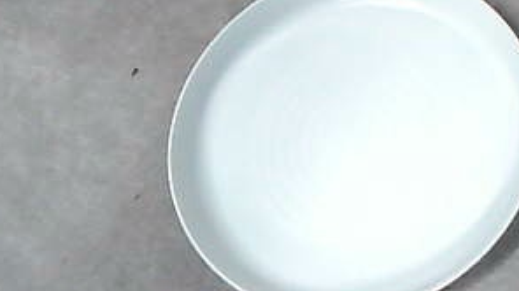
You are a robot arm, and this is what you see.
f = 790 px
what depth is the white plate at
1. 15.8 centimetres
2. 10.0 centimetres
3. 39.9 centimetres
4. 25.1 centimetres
3
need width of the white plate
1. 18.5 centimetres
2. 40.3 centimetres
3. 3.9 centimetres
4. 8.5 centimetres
1
